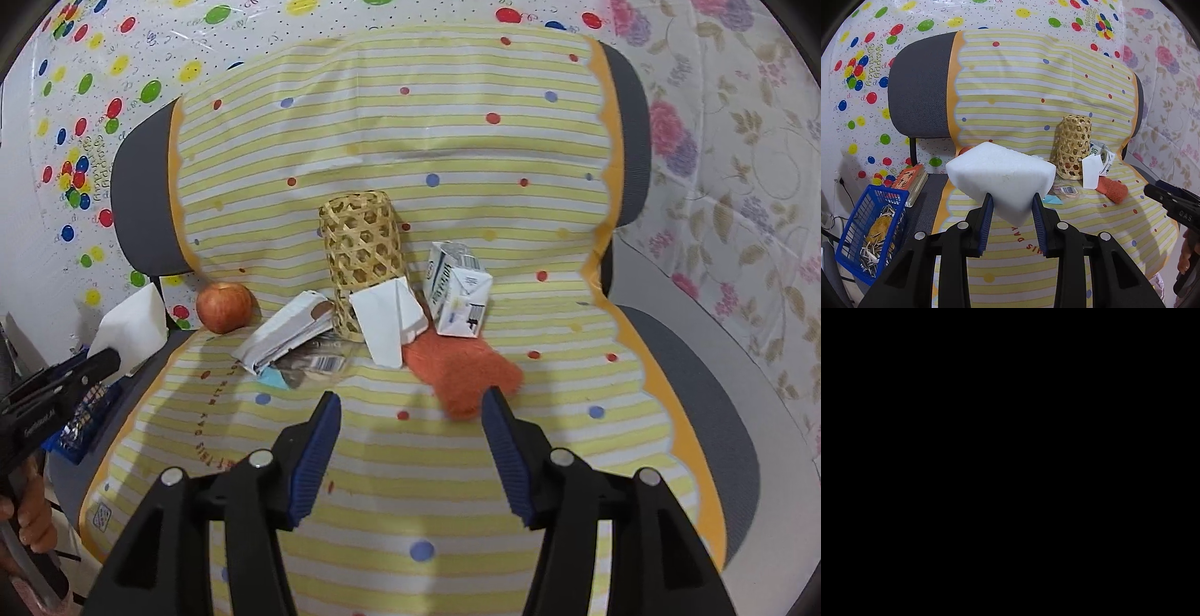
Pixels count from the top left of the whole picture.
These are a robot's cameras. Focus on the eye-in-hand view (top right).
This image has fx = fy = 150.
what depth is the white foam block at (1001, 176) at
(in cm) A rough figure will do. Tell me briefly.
12 cm.
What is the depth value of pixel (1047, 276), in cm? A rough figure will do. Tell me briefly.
Approximately 14 cm.
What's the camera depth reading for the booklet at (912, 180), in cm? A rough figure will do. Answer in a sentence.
The camera is 24 cm from the booklet at (912, 180).
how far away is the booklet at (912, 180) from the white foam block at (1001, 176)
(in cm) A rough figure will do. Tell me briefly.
Just about 23 cm.
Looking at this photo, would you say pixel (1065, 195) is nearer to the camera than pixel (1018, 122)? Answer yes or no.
yes
